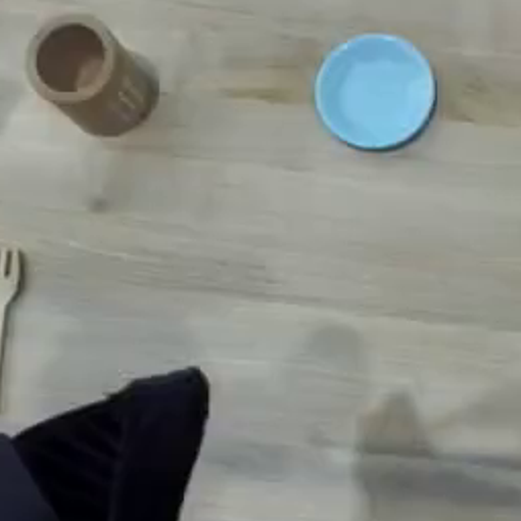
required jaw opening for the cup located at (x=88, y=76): 5.4 centimeters
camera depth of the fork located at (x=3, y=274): 50.9 centimeters
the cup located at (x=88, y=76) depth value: 49.8 centimeters
